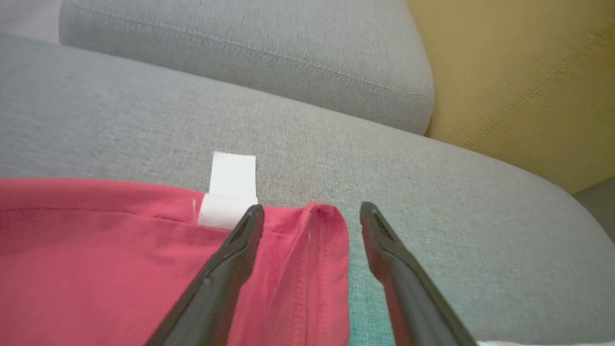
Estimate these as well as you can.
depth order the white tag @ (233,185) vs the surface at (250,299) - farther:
The white tag @ (233,185)
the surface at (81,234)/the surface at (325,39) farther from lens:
The surface at (325,39)
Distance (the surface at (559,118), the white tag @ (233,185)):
39.1 centimeters
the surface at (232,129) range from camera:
16.7 centimeters
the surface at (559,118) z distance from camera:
27.8 centimeters
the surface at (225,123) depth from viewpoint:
16.9 centimeters
